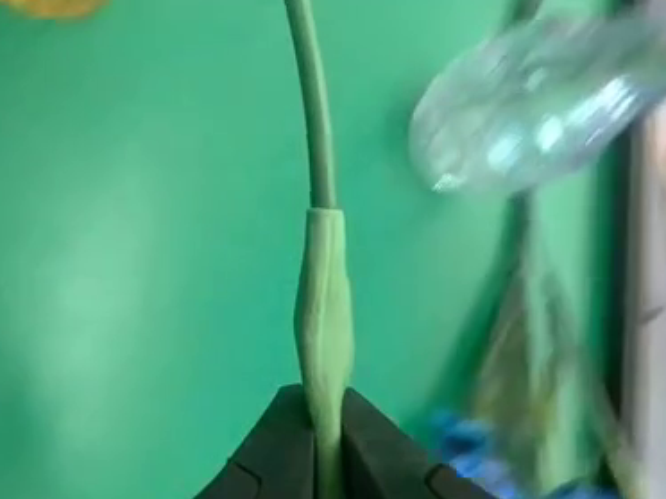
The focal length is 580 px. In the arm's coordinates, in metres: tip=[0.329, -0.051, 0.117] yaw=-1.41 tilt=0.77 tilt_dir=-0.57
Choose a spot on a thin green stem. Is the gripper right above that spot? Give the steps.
Thin green stem: pixel (323, 313)
Going straight down, the gripper lands at: (112, 419)
Error right in the image ≈ -0.007 m, ignoring height (the point only appears right of the landing spot because of the viewpoint)
Error up in the image ≈ 0.016 m
Image right, in the arm's axes = (cos(yaw), sin(yaw)) = (cos(-1.41), sin(-1.41)) = (0.160, -0.987)
Image up, in the arm's axes = (-sin(yaw), cos(yaw)) = (0.987, 0.160)
Move = error right × image right + error up × image up = -0.007 × (0.160, -0.987) + 0.016 × (0.987, 0.160) = (0.015, 0.009) m
Target = tip + move = (0.329, -0.051) + (0.015, 0.009) = (0.344, -0.042) m
Length of the move = √(0.015² + 0.009²) = 0.017 m
Lined up (within 0.02 m)? 0.017 < 0.02, so yes
